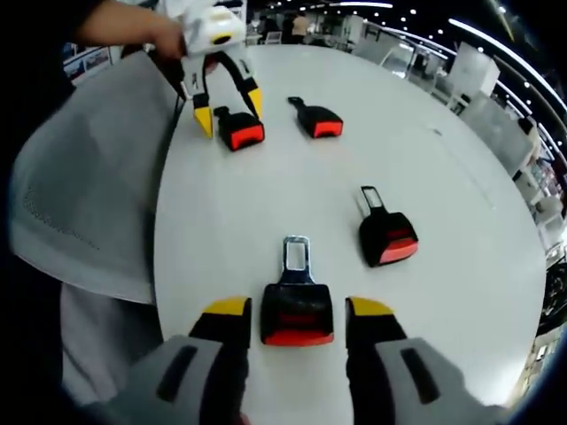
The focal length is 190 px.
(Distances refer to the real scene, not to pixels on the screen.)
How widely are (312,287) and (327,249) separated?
0.047 meters

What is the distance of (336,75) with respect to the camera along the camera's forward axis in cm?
49.5

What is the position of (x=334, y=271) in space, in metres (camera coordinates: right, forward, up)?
(0.038, 0.152, -0.047)

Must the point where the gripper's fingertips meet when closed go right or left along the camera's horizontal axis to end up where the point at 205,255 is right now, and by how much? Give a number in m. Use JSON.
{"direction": "left", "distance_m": 0.078}

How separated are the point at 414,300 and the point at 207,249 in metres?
0.200

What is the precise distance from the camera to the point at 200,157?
218 millimetres

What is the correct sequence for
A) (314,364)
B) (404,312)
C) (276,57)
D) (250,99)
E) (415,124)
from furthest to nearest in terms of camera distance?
(276,57)
(415,124)
(250,99)
(404,312)
(314,364)

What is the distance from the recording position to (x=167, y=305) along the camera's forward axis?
4.81 inches

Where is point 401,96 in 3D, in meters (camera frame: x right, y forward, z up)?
(0.407, 0.488, 0.439)

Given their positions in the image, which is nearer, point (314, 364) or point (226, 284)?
point (314, 364)

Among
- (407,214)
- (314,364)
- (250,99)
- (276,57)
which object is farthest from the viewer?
(276,57)

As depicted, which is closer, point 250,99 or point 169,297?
point 169,297

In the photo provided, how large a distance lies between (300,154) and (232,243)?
0.461 ft

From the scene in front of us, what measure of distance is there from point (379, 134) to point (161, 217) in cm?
35.2

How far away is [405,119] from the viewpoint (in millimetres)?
354

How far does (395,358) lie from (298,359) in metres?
0.094

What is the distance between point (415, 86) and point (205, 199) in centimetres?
127.4

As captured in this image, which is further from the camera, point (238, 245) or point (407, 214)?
point (407, 214)

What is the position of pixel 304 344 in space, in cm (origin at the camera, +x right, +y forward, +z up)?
(1.0, 10.6, -8.8)

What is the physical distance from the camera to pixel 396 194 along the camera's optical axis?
207mm

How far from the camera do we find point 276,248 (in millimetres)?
160

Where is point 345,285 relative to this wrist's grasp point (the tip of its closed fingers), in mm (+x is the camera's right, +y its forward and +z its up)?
(42, 20, 3)

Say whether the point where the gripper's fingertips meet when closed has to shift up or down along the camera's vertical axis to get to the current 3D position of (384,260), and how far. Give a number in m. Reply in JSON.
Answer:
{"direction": "up", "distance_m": 0.023}

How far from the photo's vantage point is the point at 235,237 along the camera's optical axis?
0.163 m

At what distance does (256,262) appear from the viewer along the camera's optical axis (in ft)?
0.499

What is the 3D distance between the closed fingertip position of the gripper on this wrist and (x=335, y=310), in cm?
3.6

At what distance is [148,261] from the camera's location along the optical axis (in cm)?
14.7
